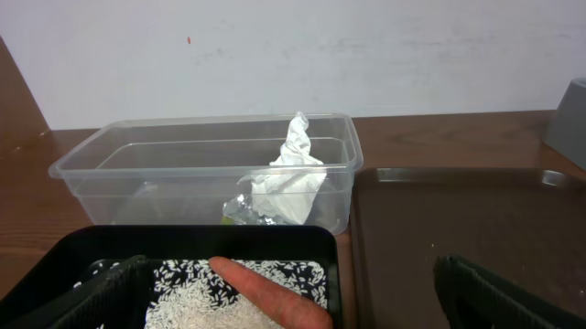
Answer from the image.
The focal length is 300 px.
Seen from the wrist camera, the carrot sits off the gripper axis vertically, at 13.2 cm down.
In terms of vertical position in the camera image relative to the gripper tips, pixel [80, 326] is further down.
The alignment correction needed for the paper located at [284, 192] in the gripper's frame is 1.1 cm to the left and 8.4 cm down.
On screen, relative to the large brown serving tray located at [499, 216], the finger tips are lower.
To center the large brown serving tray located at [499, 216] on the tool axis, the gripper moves 23.9 cm to the right and 13.4 cm down.
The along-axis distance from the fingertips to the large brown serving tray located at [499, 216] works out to 21.4 cm.
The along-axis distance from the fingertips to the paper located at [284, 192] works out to 18.5 cm.
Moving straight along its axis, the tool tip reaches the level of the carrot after 9.0 cm.
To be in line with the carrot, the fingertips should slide 0.7 cm to the left.
